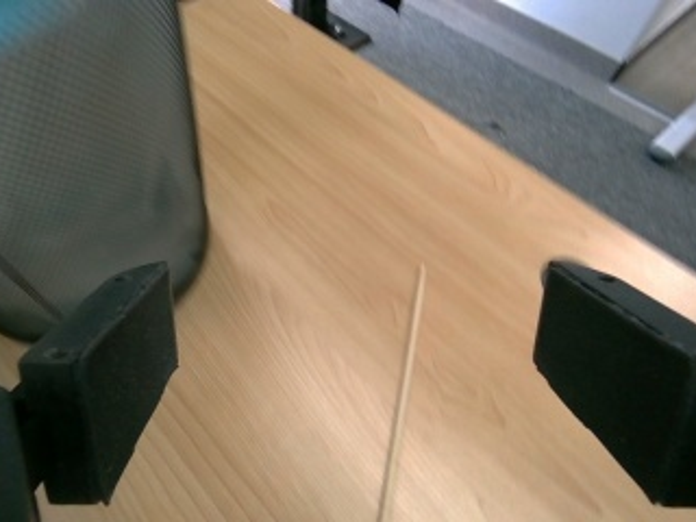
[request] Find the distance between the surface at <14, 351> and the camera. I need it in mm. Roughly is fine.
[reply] 325 mm
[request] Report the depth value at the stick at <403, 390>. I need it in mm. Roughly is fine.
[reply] 334 mm
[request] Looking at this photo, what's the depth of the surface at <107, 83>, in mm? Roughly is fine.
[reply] 198 mm
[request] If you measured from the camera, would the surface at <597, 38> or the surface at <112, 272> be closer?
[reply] the surface at <112, 272>
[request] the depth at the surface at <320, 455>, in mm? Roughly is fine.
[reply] 306 mm
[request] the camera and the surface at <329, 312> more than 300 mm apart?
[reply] yes
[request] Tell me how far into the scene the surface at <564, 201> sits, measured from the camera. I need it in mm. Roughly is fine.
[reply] 444 mm
